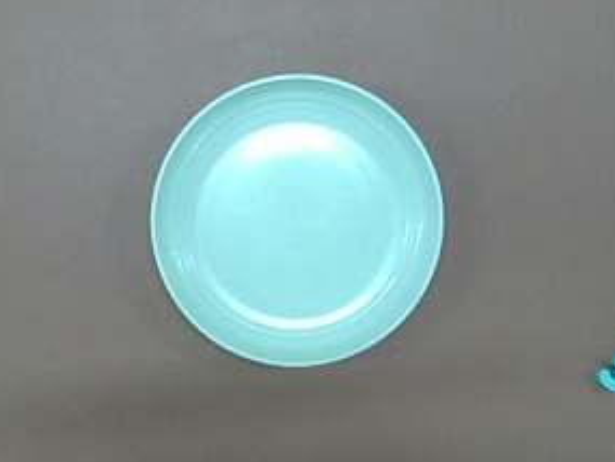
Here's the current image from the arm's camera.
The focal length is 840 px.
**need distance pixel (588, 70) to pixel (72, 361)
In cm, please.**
41.7 cm

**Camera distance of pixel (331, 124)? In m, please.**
0.581 m

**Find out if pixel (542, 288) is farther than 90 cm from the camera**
no

